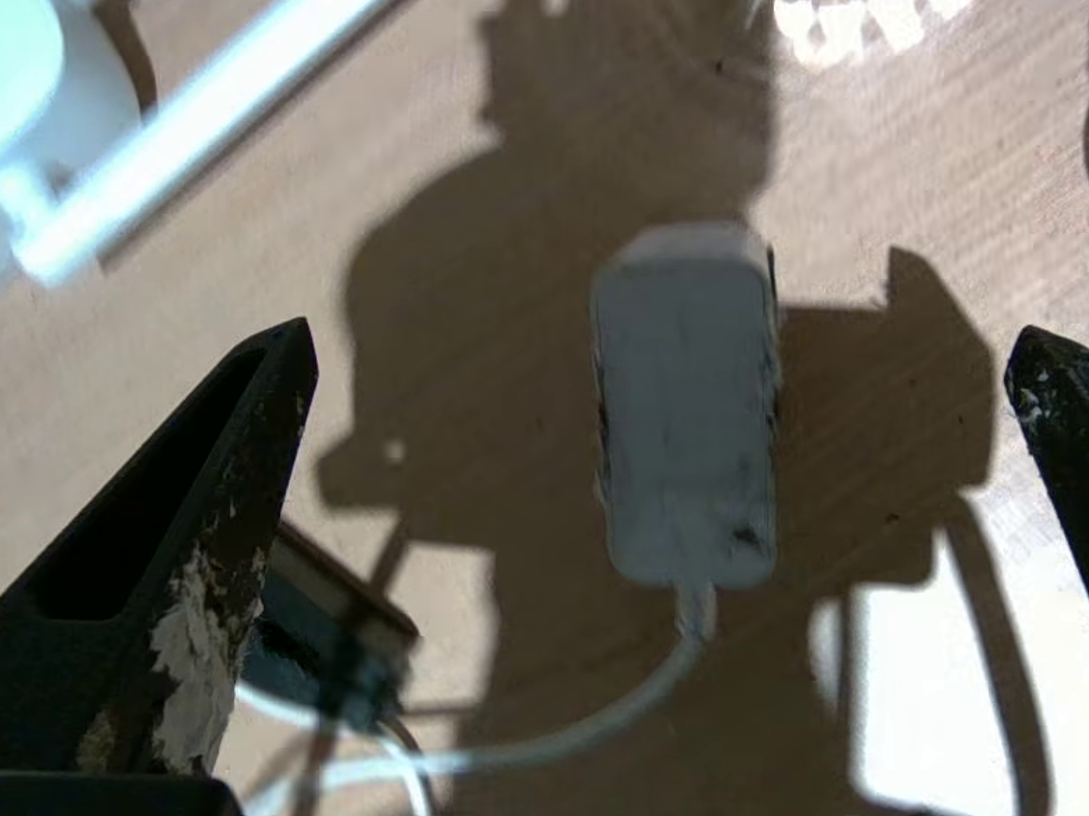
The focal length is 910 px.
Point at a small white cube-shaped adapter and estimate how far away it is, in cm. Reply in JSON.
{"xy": [682, 290], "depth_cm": 13.8}
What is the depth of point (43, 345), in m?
0.221
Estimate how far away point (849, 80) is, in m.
0.190
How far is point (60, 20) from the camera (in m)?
0.188
